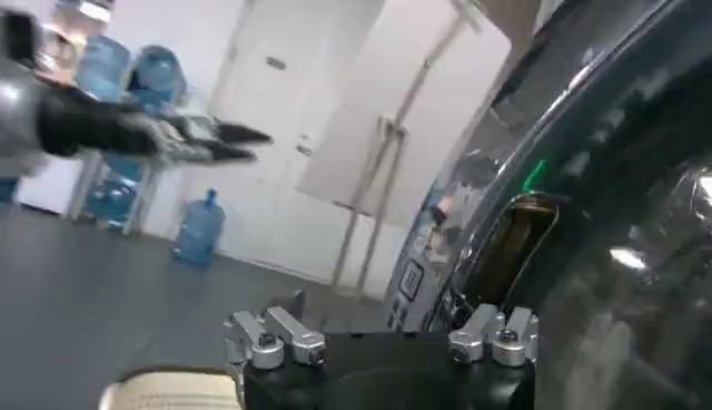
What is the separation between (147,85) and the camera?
1.324 metres

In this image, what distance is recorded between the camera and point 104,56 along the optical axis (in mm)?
1254
